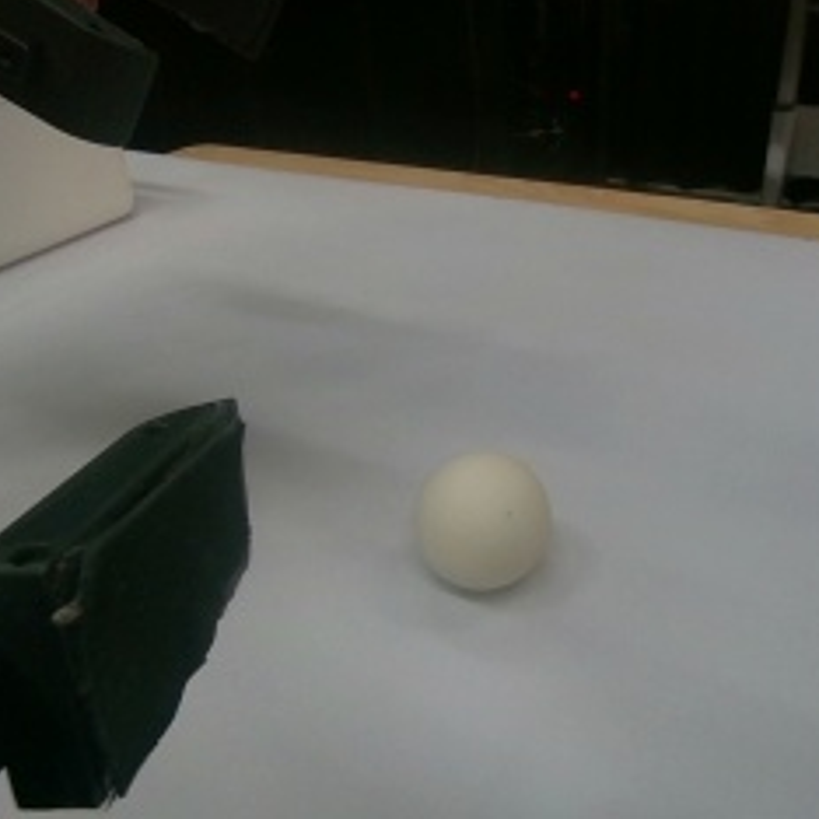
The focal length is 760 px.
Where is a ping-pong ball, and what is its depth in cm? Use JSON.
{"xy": [484, 502], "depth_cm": 20.5}
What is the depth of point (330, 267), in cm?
42.7
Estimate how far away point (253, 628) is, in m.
0.22
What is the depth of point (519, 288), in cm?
39.2
